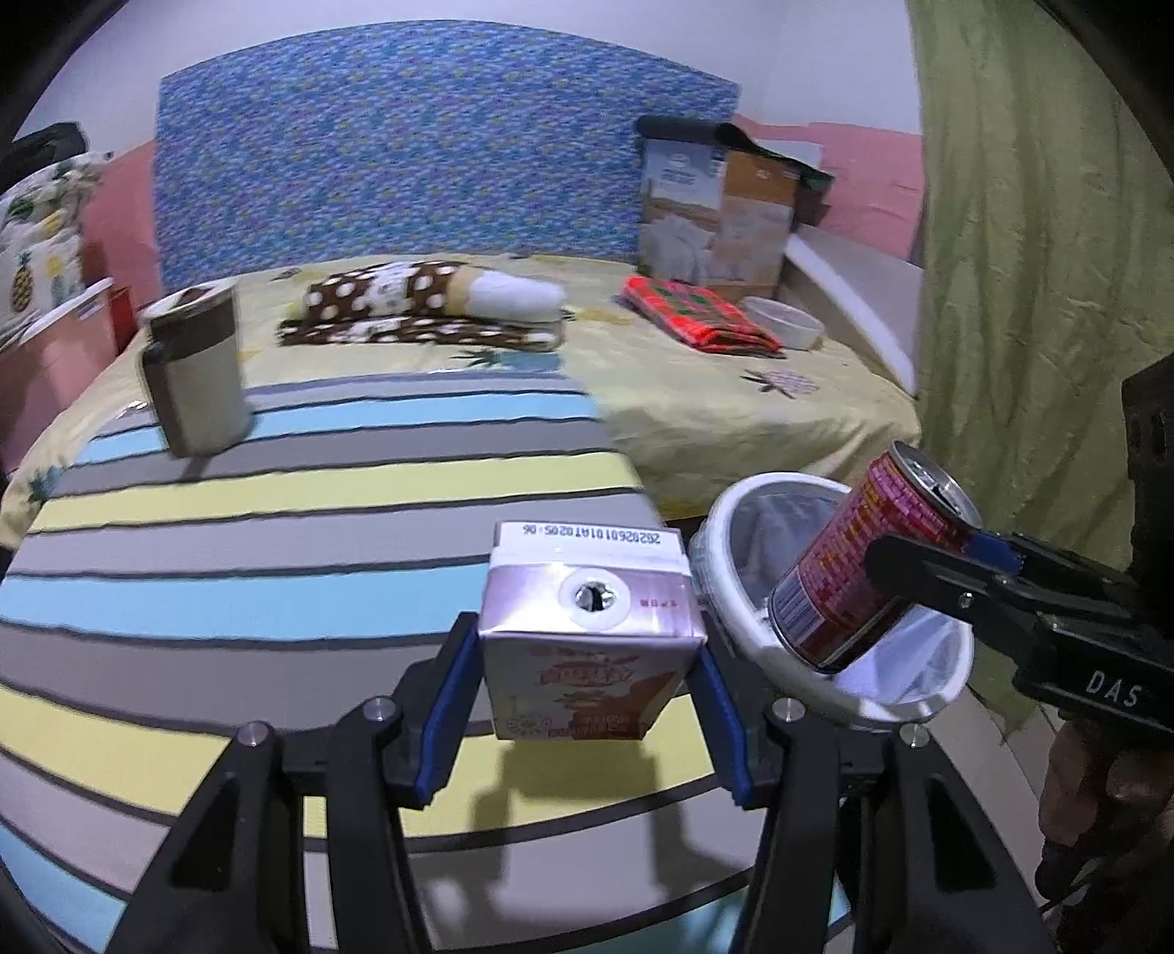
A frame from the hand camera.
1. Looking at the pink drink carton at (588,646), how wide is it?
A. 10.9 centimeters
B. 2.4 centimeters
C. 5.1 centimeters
C. 5.1 centimeters
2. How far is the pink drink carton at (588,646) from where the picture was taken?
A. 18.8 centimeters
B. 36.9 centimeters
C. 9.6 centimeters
C. 9.6 centimeters
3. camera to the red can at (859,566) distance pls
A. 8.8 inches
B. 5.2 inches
B. 5.2 inches
